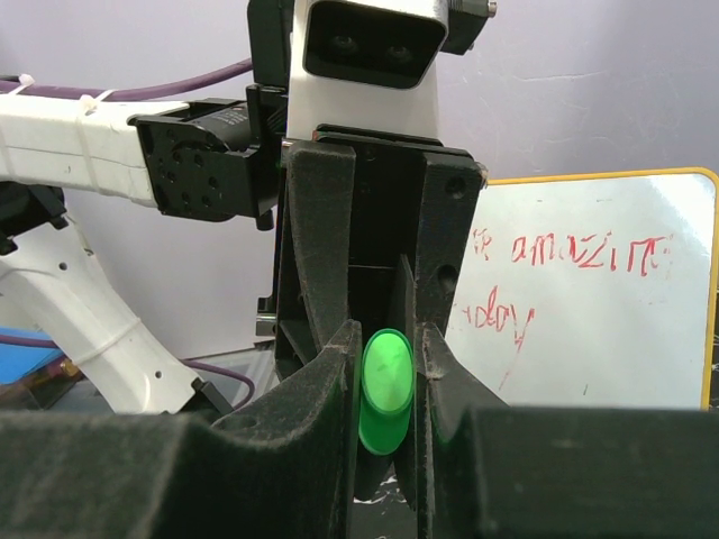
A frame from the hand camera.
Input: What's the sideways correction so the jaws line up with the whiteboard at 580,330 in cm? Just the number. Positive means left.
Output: -17.3
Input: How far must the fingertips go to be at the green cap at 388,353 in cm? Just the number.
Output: 1.5
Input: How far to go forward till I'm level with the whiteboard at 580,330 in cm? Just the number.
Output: 18.0
